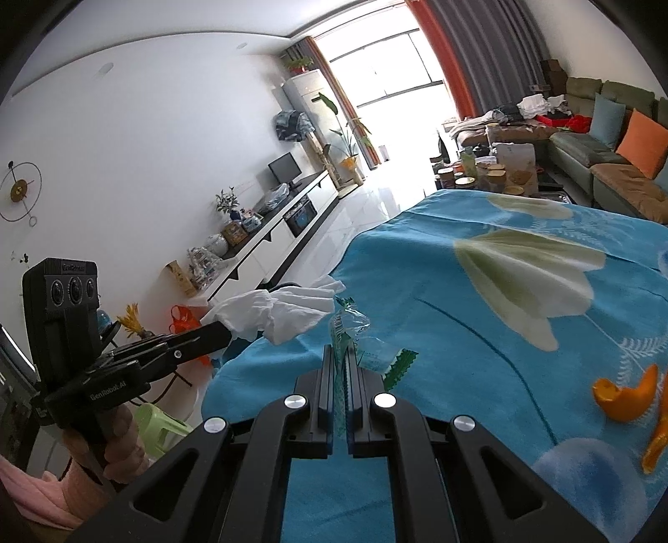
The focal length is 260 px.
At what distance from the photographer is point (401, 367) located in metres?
0.132

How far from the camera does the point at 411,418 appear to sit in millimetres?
68

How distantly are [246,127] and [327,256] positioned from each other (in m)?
1.710

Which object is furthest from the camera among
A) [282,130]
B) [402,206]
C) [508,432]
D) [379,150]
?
[379,150]

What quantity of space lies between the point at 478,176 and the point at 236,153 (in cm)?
216.2

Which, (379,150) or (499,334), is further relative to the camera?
(379,150)

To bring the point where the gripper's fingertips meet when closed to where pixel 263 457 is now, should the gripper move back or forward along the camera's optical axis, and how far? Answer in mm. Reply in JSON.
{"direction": "back", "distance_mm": 76}

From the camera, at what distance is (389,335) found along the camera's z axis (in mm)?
209

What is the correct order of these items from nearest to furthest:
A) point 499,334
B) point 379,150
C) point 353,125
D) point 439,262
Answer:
1. point 499,334
2. point 439,262
3. point 353,125
4. point 379,150

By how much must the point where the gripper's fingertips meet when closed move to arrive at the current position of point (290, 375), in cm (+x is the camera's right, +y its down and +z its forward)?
(-4.0, 3.8, 8.2)

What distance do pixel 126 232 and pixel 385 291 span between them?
1.849 meters

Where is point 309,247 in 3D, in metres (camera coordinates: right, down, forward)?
(-0.240, -0.386, 2.287)

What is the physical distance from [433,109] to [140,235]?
401.3cm

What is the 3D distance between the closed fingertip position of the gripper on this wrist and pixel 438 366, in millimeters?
83

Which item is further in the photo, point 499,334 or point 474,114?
point 474,114

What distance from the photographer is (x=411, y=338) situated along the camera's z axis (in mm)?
198

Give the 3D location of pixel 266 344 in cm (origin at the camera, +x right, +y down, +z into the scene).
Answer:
(-7.5, 5.9, 26.6)

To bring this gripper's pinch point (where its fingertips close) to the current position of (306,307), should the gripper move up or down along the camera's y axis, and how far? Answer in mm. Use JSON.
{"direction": "up", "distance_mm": 25}

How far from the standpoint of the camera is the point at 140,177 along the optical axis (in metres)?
1.348

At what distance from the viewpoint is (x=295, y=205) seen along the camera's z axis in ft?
7.387

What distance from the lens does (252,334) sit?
0.160 metres

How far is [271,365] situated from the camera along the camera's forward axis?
229 millimetres

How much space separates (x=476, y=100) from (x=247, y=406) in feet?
12.369

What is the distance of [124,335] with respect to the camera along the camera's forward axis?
1.197 metres

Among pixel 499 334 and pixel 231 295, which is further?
pixel 231 295

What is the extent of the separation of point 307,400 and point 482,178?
104.5 cm

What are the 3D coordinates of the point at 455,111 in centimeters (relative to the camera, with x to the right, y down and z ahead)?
(156.6, -235.1, 250.4)
